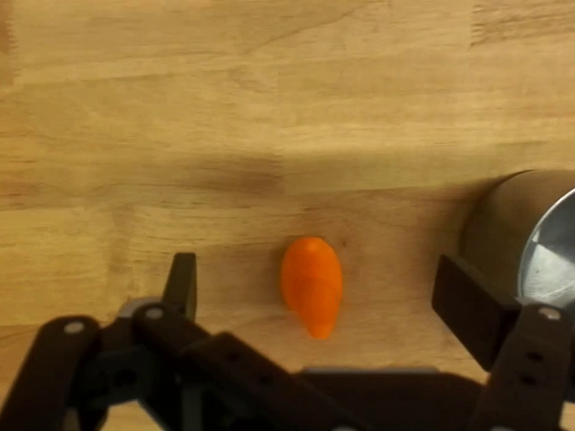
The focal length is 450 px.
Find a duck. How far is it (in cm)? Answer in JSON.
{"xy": [312, 281], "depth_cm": 25.6}
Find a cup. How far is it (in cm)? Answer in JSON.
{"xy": [498, 226], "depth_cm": 23.1}
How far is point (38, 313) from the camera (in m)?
0.297
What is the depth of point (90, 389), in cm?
10.4
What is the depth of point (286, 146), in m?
0.268
